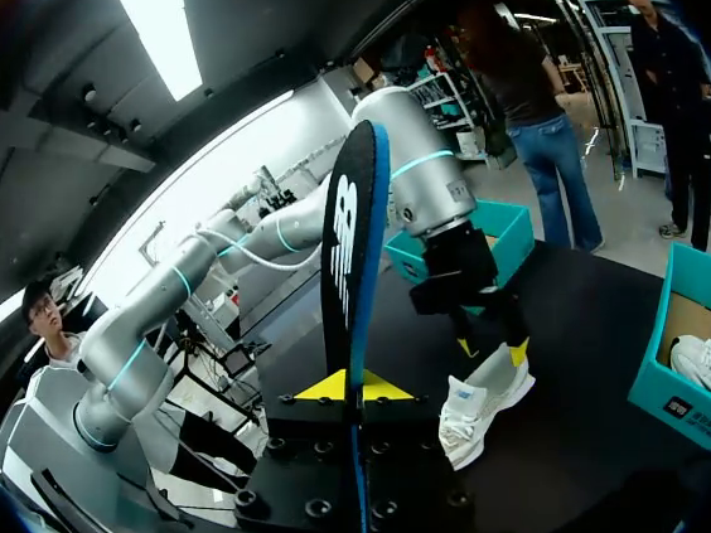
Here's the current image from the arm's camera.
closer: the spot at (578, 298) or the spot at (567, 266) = spot at (578, 298)
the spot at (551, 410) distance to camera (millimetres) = 330
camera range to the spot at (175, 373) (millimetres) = 1466
